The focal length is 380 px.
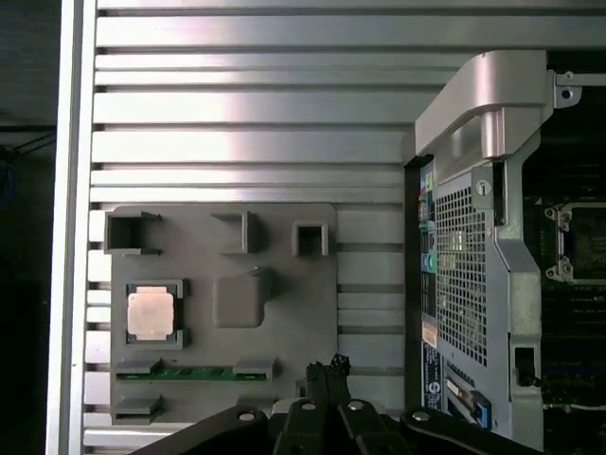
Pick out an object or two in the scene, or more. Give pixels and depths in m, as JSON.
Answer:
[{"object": "green strip", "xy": [193, 373], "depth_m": 0.345}, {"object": "tray", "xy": [284, 313], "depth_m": 0.359}, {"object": "cpu", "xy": [151, 313], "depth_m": 0.346}]

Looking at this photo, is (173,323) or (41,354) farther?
(41,354)

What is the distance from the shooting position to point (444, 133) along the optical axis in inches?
9.93

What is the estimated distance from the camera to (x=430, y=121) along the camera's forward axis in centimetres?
27.5

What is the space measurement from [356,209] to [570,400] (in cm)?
22.8

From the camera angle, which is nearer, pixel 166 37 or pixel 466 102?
pixel 466 102

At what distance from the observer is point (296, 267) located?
36.1 centimetres

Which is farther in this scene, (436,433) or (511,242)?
(511,242)

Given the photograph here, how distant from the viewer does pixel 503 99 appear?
0.656 feet

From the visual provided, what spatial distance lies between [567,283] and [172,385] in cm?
38.1

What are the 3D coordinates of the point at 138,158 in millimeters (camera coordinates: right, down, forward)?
(-164, -74, 375)

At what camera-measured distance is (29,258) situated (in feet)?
3.967

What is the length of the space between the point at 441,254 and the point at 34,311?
133.2 cm

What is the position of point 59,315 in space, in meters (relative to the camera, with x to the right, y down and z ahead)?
(-0.241, 0.082, 0.369)

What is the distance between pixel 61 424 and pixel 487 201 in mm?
429

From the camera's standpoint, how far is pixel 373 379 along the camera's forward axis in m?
0.360

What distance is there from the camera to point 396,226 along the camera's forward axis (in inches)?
14.40

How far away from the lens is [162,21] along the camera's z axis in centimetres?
37.9
